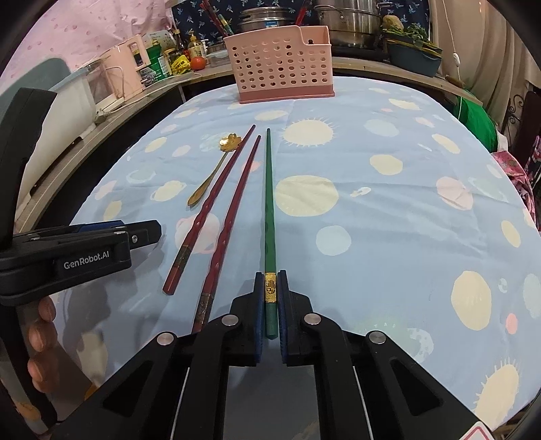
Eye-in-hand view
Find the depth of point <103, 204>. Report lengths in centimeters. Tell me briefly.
Along the camera's viewing axis, point <103, 204> is 22.4 centimeters out.

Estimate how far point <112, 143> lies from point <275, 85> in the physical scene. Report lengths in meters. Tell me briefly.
Straight-line distance, point <275, 85> to point <112, 143>: 0.502 meters.

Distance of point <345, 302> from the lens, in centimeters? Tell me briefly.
Point <345, 302> sits 11.2 centimeters from the camera.

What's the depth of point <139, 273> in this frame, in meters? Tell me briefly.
Point <139, 273> is at a depth of 0.147 meters.

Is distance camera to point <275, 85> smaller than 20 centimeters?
No

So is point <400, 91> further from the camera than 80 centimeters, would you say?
No

